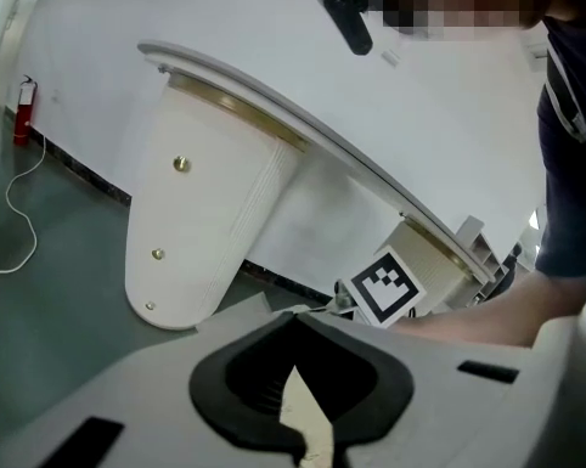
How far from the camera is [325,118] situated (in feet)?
2.277

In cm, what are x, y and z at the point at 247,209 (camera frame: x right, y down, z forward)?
(-9.9, -5.3, 38.9)

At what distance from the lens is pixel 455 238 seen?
1.051ft

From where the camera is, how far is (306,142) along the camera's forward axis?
0.367 metres

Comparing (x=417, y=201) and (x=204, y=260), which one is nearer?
(x=417, y=201)

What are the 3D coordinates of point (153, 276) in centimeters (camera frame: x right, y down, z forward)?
(-36.2, 11.4, 40.9)

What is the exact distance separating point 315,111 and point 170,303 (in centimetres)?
88.4

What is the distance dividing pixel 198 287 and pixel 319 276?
2.388 feet

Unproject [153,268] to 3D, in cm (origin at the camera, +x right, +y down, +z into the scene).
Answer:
(-34.8, 8.8, 39.5)

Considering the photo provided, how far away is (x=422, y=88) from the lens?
606 millimetres

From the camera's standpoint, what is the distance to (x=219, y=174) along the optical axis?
12.26 inches

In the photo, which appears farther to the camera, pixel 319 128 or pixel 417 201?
pixel 417 201

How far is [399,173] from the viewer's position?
0.802 metres

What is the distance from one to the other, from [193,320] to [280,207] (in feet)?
1.929

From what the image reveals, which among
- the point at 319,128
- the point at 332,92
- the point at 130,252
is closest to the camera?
the point at 319,128

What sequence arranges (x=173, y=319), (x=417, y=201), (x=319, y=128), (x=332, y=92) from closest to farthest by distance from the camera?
(x=319, y=128) < (x=417, y=201) < (x=173, y=319) < (x=332, y=92)

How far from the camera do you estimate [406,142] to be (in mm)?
734

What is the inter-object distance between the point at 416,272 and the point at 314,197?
1.745 ft

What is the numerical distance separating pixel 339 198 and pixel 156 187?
28.94 inches

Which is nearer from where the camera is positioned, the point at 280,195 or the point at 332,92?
the point at 280,195

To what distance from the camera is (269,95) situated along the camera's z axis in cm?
19.8

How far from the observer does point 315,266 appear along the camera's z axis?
40.37 inches

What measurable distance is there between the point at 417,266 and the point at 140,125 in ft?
4.088
